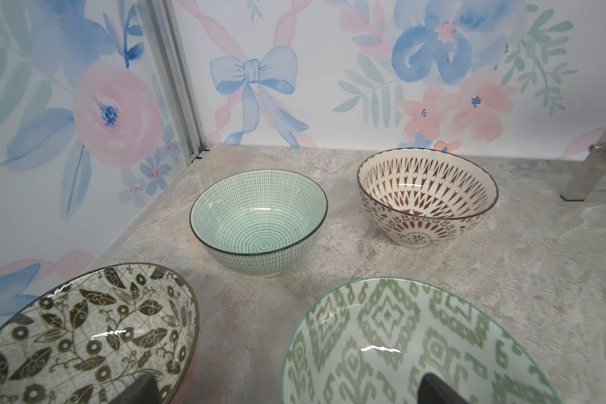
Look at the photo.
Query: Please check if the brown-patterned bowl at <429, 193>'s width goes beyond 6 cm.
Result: Yep.
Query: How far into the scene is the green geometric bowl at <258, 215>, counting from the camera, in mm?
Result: 265
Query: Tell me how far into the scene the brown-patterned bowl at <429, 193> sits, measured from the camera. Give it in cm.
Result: 28.2
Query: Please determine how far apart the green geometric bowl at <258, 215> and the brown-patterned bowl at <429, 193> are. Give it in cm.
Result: 17.9
